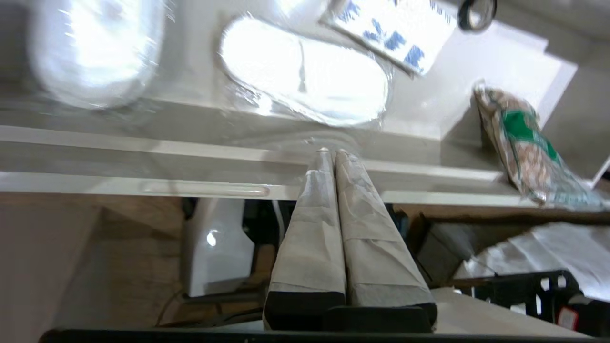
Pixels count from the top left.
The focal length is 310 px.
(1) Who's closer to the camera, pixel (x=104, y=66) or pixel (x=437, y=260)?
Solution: pixel (x=104, y=66)
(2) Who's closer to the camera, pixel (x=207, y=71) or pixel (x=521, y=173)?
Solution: pixel (x=207, y=71)
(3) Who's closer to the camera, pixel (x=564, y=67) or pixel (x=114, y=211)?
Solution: pixel (x=564, y=67)
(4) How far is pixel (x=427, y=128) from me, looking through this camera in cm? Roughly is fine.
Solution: around 63 cm
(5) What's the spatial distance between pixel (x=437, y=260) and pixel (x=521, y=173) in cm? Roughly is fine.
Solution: around 74 cm
